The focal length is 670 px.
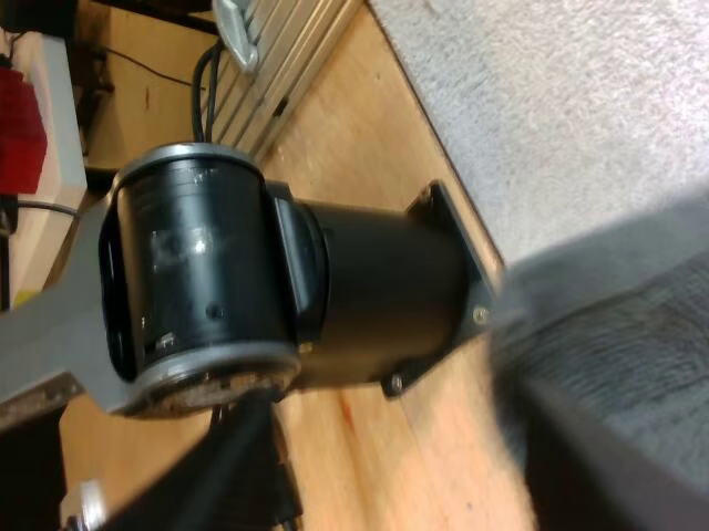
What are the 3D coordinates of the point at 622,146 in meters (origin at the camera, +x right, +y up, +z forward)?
(0.101, 0.051, 0.266)

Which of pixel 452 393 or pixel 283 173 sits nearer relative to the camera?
pixel 452 393

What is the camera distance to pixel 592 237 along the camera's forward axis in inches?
10.62

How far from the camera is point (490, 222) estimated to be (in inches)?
12.26

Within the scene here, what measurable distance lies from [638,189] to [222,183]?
15.7 cm

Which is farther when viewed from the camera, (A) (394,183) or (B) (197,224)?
(A) (394,183)

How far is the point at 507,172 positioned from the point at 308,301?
0.13 metres

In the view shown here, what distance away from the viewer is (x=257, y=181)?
22.9cm

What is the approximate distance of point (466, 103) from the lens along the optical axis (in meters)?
0.33

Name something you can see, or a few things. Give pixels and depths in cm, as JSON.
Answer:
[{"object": "bare wood strip", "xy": [377, 133], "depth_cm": 38.0}, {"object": "towel", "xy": [632, 333], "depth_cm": 25.3}]

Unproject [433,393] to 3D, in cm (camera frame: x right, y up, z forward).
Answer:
(3.6, -5.9, 33.7)

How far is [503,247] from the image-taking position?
30.5 cm

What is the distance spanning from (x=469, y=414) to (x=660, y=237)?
121mm

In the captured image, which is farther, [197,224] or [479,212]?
[479,212]

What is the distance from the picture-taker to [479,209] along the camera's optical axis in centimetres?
31.7

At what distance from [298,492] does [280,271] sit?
250mm

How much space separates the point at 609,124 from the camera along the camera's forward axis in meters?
0.27

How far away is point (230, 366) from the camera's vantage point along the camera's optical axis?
0.19 m
